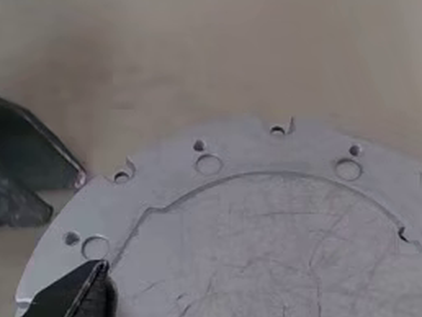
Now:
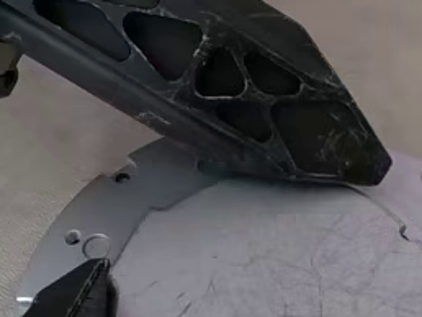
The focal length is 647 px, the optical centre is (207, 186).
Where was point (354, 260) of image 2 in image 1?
moved
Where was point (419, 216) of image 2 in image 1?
moved
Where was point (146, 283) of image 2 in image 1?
moved
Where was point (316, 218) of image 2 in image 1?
moved
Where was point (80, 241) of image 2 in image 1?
on the gripper
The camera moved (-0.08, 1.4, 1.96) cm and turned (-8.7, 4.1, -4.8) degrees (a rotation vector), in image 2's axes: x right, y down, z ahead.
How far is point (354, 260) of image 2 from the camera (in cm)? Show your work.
Match in image 1: it moved, so can't triangulate
Depth: about 10.4 cm
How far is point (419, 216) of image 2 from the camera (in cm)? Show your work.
Match in image 1: it moved, so can't triangulate
Depth: about 11.2 cm
